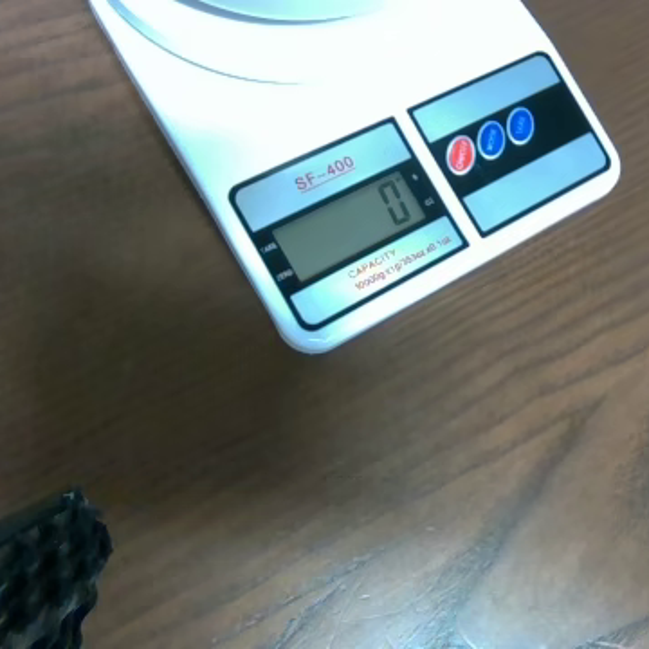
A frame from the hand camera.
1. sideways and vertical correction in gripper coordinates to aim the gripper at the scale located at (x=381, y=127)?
The alignment correction needed for the scale located at (x=381, y=127) in the tool frame is 0.2 centimetres to the left and 4.3 centimetres up.
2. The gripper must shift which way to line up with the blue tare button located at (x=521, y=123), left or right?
Easy: right.
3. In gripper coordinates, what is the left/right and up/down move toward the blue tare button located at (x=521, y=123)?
It's 5.2 centimetres to the right and 4.3 centimetres up in the gripper's frame.
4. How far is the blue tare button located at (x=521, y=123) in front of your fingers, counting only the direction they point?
16.6 centimetres or so.
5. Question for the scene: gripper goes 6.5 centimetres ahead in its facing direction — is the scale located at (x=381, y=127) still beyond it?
Yes.
